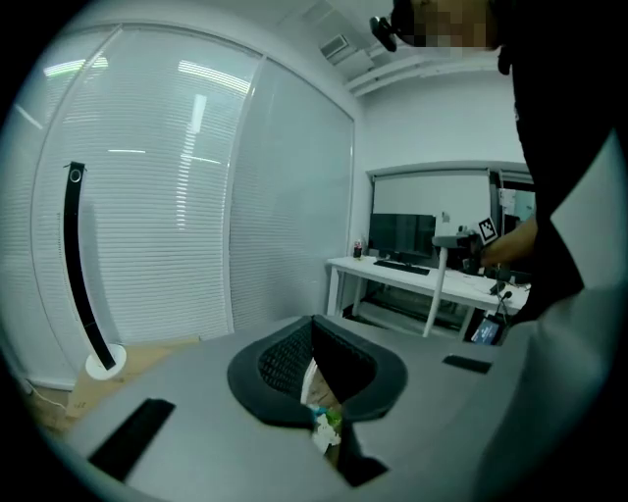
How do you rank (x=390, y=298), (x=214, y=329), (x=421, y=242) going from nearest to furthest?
(x=214, y=329)
(x=421, y=242)
(x=390, y=298)

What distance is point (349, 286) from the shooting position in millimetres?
1586

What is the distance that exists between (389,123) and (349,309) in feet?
7.361

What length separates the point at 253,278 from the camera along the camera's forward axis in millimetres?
849

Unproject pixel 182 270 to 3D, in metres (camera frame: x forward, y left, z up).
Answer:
(0.568, 0.617, -0.101)

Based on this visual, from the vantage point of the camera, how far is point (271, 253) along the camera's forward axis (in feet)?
2.990

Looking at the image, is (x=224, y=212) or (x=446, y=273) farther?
(x=446, y=273)

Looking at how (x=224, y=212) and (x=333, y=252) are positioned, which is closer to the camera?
(x=224, y=212)

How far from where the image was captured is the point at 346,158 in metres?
1.312

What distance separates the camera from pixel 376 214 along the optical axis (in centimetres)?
133.7

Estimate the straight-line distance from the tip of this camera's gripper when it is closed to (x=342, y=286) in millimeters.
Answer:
1464

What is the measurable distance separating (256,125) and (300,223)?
69.9 cm

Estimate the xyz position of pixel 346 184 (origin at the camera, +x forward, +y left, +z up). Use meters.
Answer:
(1.357, -0.342, 0.628)

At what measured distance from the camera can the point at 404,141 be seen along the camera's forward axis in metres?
1.191

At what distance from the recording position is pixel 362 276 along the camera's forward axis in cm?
102.6

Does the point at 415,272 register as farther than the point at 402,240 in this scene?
No

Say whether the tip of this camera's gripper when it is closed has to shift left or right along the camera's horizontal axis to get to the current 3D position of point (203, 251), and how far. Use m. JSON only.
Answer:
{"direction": "left", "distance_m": 0.541}

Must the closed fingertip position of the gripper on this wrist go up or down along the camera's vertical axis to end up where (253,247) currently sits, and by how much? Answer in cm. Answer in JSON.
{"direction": "up", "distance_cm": 6.1}

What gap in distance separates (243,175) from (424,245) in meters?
1.382

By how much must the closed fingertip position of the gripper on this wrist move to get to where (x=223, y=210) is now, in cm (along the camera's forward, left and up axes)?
(56.7, 45.9, 25.1)

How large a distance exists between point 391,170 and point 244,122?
1.455 meters

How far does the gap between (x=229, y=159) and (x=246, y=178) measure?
0.142 m

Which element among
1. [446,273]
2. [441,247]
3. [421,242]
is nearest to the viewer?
[441,247]

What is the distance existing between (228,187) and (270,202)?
0.260 m

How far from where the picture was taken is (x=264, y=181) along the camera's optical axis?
2.651 ft

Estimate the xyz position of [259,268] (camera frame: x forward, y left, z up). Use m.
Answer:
(0.868, 0.318, -0.117)

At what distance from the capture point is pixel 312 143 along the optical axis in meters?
1.005
